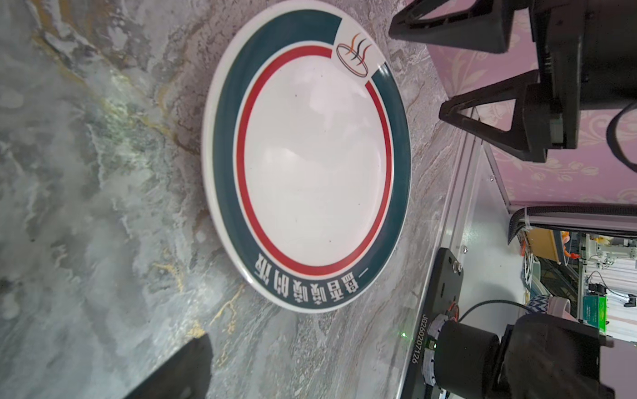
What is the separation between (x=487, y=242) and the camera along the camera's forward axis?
1.565ft

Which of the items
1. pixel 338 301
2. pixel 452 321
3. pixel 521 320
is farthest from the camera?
pixel 452 321

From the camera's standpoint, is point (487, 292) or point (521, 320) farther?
point (487, 292)

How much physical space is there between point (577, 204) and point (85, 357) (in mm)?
677

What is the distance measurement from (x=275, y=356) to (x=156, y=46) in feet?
0.549

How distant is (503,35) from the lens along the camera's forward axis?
122 mm

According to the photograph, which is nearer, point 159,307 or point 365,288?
point 159,307

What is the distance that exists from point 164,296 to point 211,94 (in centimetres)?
8.7

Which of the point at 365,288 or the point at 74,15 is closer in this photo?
the point at 74,15

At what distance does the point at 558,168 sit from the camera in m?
0.458

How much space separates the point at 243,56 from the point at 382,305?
0.219m

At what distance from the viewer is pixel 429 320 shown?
0.321m

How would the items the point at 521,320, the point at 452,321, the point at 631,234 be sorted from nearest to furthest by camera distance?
the point at 521,320 < the point at 452,321 < the point at 631,234

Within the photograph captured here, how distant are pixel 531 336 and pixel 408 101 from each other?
9.03 inches

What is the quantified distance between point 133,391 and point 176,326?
0.080 meters

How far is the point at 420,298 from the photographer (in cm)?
32.5

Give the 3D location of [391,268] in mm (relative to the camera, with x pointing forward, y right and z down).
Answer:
(283, 70, 60)

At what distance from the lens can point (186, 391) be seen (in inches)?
3.59

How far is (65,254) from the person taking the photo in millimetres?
128

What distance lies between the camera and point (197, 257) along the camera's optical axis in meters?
0.162

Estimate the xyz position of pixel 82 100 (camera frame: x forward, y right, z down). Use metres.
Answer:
(0.128, -0.088, -0.036)

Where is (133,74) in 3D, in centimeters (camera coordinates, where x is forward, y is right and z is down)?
(13.8, -7.6, -5.0)

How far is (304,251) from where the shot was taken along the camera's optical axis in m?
0.202
